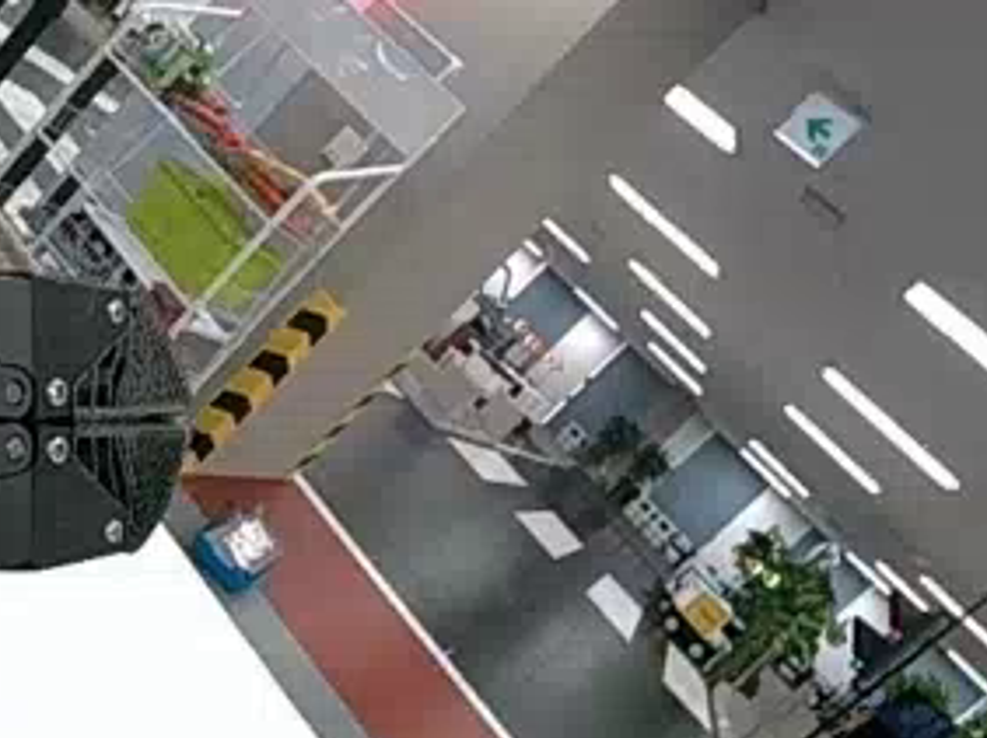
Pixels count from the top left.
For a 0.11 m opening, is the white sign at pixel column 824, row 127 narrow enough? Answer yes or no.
No
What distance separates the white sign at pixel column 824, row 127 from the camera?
Depth: 2.95 m.
